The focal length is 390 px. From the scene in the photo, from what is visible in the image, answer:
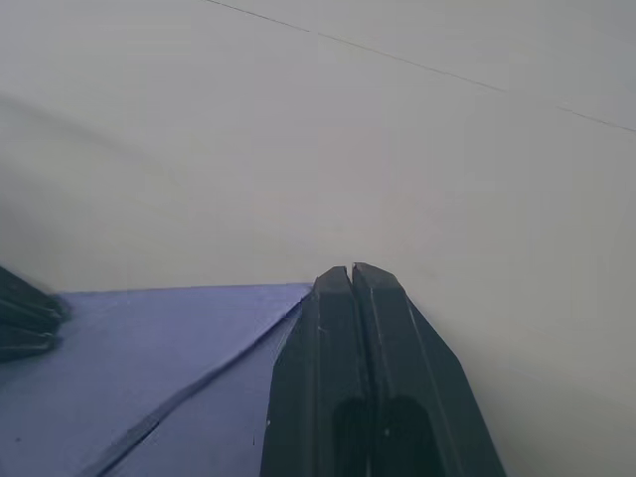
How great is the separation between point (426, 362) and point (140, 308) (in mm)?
73

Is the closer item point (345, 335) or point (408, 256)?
point (345, 335)

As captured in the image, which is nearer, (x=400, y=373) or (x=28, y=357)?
(x=400, y=373)

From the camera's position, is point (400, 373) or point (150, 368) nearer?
point (400, 373)

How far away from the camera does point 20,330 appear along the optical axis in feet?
0.290

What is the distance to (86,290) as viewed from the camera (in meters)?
0.102

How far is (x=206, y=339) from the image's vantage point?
9.4 centimetres

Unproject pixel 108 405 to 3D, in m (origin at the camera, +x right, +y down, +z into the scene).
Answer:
(-0.046, 0.037, 0.084)

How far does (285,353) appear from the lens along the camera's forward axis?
6.7cm

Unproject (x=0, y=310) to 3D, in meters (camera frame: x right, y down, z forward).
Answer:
(-0.068, 0.016, 0.083)

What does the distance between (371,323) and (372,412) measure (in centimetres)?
1.5

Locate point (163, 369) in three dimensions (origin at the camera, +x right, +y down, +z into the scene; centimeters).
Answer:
(-3.6, 3.1, 8.9)

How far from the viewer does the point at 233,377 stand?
88 mm

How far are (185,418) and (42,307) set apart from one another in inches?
1.73

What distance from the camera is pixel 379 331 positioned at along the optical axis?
0.216 feet

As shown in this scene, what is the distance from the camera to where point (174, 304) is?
0.327ft

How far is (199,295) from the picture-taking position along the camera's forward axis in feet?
0.331

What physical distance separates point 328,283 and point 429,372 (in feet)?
0.090

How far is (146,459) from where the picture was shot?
7.8 centimetres
